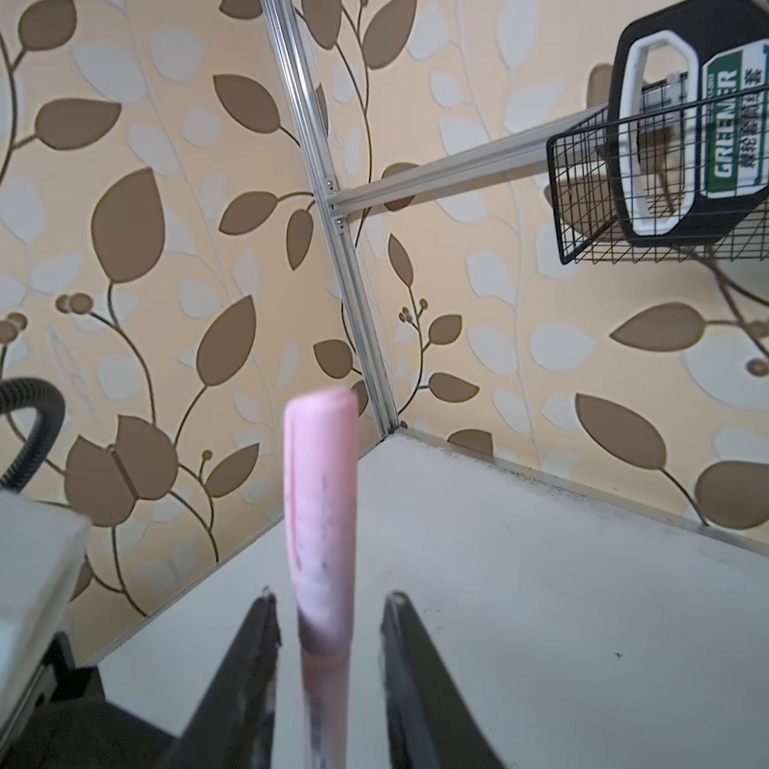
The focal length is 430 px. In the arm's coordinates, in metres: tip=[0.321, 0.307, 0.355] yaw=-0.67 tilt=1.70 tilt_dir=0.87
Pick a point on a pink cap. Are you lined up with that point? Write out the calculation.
Pink cap: pixel (321, 414)
Where the gripper would land, going straight down: (325, 619)
Gap right in the picture ≈ 0.012 m
Gap up in the picture ≈ -0.003 m
Picture right, in the arm's axes = (cos(yaw), sin(yaw)) = (cos(-0.67), sin(-0.67)) = (0.784, -0.621)
Picture up, in the arm's axes = (-sin(yaw), cos(yaw)) = (0.621, 0.784)
Move = gap right × picture right + gap up × picture up = 0.012 × (0.784, -0.621) + (-0.003) × (0.621, 0.784) = (0.008, -0.010) m
Goal = tip + move = (0.321, 0.307) + (0.008, -0.010) = (0.329, 0.297) m
Length of the move = √(0.008² + (-0.010)²) = 0.013 m
Lined up (within 0.02 m)? 0.013 < 0.02, so yes
